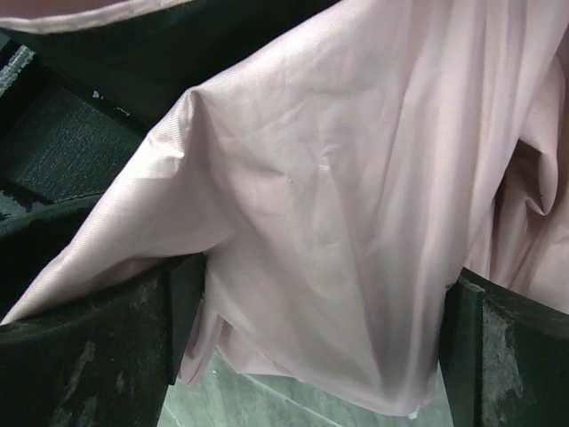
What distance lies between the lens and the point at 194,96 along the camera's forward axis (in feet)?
0.297

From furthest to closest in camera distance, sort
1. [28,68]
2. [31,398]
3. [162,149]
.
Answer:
1. [28,68]
2. [162,149]
3. [31,398]

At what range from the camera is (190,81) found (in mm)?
101

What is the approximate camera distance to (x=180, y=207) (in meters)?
0.099

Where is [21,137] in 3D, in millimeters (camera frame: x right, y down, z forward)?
(-75, -22, 119)

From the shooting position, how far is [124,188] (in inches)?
3.44

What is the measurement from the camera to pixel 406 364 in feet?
0.361

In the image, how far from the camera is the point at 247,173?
0.320 ft

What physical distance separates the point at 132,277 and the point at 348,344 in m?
0.062

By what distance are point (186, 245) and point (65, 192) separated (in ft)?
0.141

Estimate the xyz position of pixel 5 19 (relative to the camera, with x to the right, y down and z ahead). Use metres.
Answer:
(-0.064, -0.045, 0.096)

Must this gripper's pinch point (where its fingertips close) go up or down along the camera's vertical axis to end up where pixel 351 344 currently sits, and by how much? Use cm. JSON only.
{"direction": "down", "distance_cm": 2.0}

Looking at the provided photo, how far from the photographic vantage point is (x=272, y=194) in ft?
0.321

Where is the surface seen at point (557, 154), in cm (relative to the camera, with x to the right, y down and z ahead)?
(8.9, -1.9, 11.6)

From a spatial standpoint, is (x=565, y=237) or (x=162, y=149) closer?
(x=162, y=149)

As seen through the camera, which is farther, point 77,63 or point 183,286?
point 183,286

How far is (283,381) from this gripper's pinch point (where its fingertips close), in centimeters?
9.2

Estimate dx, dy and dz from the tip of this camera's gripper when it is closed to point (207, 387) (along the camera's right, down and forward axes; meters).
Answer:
(-0.056, 0.085, 0.086)

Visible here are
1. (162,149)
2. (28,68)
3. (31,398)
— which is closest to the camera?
(31,398)

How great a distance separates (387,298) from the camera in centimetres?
10.3

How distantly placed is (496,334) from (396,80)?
0.059 m

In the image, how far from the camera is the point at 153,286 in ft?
0.354

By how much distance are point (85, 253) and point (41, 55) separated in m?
0.054

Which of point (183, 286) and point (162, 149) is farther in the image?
point (183, 286)

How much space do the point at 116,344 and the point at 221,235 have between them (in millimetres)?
38

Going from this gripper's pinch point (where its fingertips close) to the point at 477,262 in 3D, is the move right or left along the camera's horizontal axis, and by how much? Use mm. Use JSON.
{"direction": "right", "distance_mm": 52}
